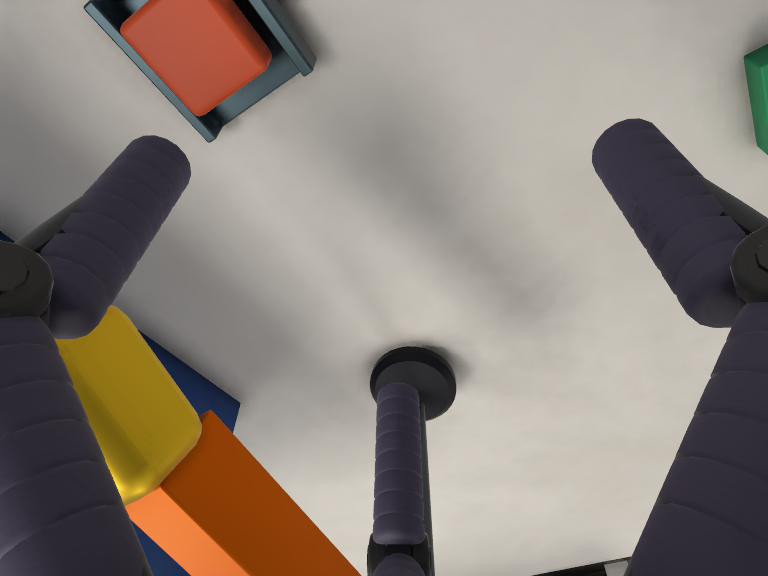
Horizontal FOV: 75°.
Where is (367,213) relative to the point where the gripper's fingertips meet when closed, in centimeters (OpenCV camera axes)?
(-1.8, -6.5, 36.4)

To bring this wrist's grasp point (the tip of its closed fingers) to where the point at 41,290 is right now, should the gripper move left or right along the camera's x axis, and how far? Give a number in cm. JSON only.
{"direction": "left", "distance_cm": 5.0}

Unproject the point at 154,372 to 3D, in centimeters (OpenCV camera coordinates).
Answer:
(-11.3, 4.2, 24.8)

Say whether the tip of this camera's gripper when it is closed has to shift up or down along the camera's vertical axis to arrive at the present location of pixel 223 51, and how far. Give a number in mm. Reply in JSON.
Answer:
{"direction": "up", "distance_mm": 154}

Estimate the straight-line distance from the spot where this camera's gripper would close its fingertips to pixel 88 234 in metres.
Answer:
0.069

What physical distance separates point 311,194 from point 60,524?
0.442 meters

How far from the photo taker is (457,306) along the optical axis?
57.8 cm

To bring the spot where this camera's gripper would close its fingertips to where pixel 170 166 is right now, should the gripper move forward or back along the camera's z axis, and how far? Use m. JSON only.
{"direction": "back", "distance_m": 0.027}

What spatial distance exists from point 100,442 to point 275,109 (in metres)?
0.302

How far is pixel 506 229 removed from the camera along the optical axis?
505 mm

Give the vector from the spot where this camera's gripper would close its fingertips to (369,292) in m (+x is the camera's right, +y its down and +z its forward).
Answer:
(-0.018, 0.013, 0.434)

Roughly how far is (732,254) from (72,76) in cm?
48.1

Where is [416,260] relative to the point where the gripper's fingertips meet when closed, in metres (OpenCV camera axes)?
(0.032, -0.021, 0.403)

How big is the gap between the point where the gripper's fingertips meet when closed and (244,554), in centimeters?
23.0

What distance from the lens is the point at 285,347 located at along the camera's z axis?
628 millimetres

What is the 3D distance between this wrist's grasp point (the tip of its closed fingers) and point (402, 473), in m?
0.061

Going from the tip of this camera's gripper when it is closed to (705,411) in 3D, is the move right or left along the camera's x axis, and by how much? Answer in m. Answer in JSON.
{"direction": "right", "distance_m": 0.037}

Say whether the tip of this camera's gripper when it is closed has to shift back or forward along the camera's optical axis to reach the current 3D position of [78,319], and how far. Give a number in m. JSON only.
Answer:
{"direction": "back", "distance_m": 0.053}

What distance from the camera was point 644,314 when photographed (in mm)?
584

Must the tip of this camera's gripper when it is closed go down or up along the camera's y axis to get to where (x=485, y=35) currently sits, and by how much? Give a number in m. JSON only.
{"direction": "up", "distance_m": 0.184}
